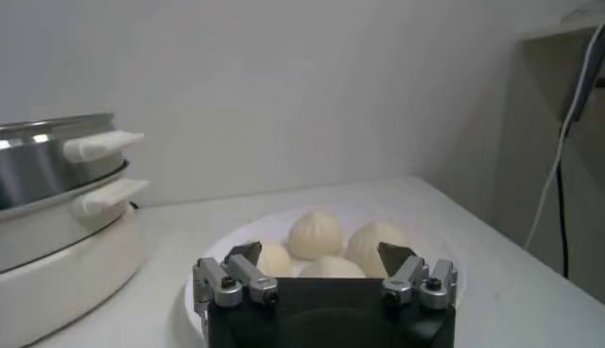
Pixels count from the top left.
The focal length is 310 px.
Operator: the depth at the spot at (87, 267)?
Robot: 35.1cm
Operator: How far does the spot at (561, 42) sit from the spot at (140, 182)?
Robot: 84.7cm
Operator: How far does the camera sit from the spot at (209, 89)?
Robot: 63.2cm
Operator: I wonder if the spot at (140, 182) is further away from the camera than the spot at (331, 140).
Robot: No
Operator: Tell me the distance from the viewpoint to the spot at (561, 42).
Robot: 64.6cm
Operator: Let me know the depth of the spot at (347, 120).
Robot: 67.0cm
